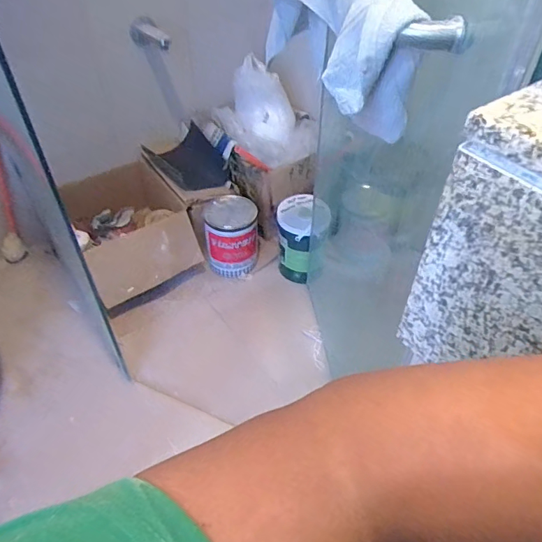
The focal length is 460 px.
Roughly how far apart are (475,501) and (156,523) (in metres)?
0.119

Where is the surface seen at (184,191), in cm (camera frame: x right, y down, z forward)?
(-26.0, -23.9, 137.8)

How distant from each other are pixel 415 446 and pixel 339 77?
0.454 metres

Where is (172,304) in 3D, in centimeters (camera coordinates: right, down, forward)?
(-29.7, 10.0, 138.3)

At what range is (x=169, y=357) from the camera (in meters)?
1.294

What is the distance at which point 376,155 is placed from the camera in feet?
4.369

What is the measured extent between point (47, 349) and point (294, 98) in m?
1.036

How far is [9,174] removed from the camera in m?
1.348

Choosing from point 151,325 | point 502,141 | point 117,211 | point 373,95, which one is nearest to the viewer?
point 502,141

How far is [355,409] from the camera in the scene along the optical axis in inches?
7.83

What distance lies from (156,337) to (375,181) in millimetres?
785

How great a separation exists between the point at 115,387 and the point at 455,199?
1.080m

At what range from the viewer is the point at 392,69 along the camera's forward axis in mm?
500

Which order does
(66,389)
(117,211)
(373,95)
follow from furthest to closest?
(117,211) > (66,389) > (373,95)

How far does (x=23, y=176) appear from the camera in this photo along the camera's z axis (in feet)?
4.430

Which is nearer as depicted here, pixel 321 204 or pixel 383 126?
pixel 383 126

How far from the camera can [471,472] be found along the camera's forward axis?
173 millimetres

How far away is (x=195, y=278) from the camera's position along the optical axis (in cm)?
141.0

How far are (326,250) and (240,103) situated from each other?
524mm

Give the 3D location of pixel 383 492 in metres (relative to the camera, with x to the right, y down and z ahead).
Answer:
(0.043, 0.085, 0.178)

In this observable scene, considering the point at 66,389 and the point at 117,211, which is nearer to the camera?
the point at 66,389

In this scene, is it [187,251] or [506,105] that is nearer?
[506,105]

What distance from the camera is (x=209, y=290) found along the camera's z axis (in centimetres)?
139.2
